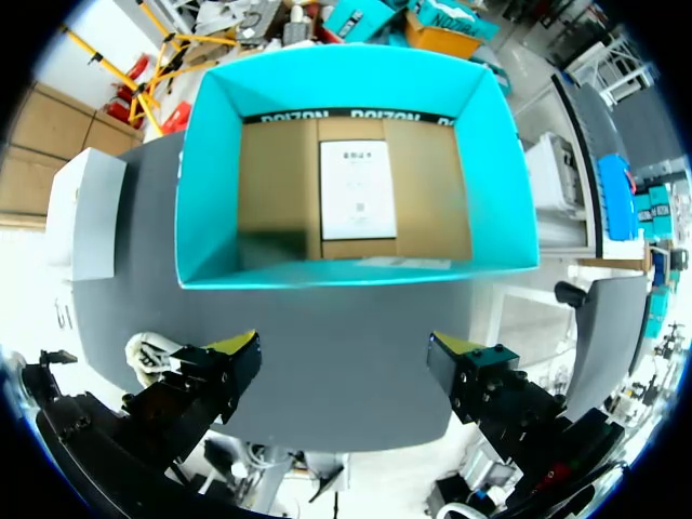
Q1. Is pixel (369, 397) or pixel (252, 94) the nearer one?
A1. pixel (252, 94)

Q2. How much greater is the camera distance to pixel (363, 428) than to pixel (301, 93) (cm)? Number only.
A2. 7.6

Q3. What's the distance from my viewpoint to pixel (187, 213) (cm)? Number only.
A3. 20.8

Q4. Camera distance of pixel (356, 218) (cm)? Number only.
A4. 34.5

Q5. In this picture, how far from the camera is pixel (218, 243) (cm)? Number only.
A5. 28.1

